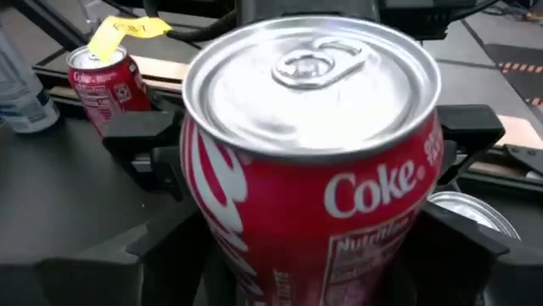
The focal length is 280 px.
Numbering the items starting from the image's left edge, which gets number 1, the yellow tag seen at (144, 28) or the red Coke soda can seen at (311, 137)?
The yellow tag

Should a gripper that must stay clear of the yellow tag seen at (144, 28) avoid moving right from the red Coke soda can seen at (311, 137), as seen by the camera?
No

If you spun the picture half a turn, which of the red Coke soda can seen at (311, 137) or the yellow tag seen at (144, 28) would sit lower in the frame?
The yellow tag

